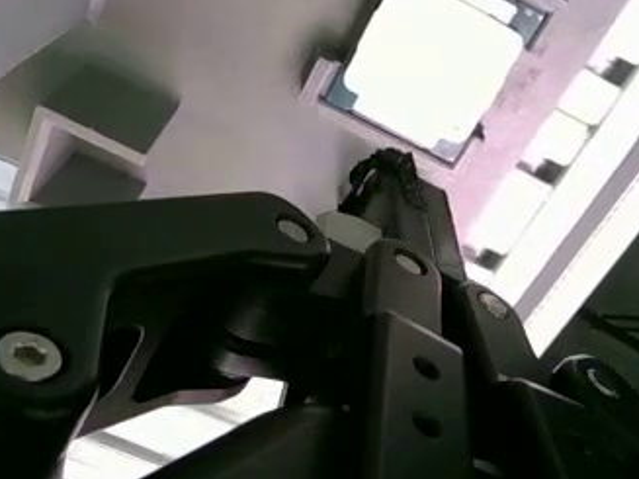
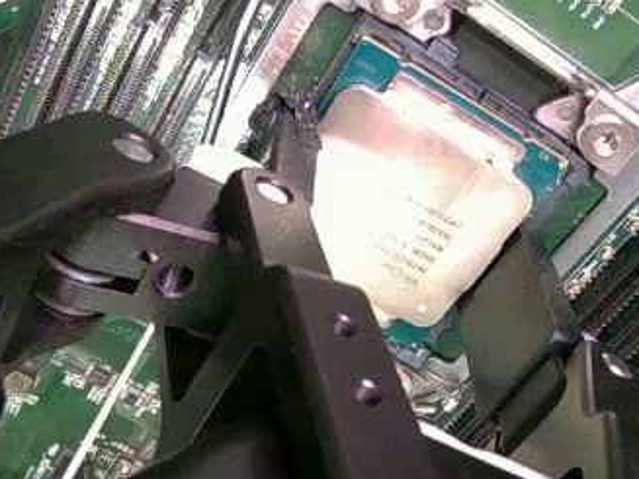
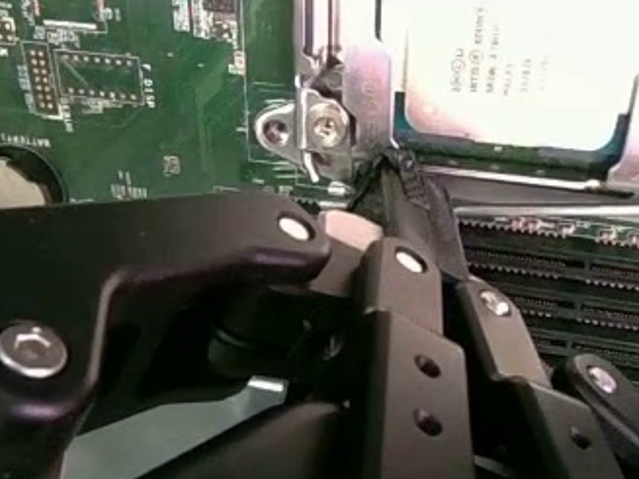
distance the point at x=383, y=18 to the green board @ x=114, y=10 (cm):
6
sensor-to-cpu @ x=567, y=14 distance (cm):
13
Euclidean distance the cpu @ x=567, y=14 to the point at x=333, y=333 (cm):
7
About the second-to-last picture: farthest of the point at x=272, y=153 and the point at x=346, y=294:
point at x=272, y=153
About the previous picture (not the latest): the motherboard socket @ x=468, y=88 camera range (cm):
14
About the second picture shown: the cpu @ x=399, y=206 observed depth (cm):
15
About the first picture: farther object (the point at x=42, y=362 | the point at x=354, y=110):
point at x=354, y=110
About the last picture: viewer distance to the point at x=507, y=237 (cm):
16
